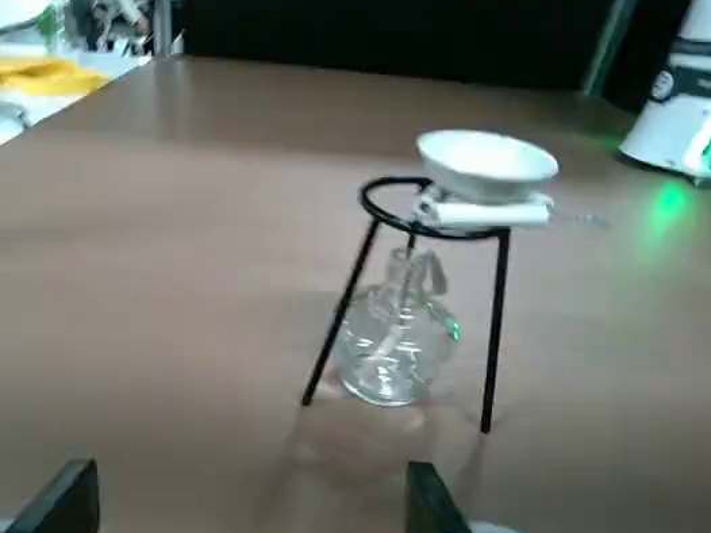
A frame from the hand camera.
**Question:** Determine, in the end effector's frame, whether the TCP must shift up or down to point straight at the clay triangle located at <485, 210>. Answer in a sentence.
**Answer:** It's up in the gripper's frame.

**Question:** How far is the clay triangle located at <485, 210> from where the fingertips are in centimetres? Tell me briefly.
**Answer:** 16.8 centimeters away.

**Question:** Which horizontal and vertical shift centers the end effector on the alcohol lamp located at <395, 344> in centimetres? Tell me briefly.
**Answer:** 7.3 centimeters right and 0.2 centimeters up.

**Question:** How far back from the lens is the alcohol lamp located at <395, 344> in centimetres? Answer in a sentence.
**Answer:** Its depth is about 31.7 centimeters.

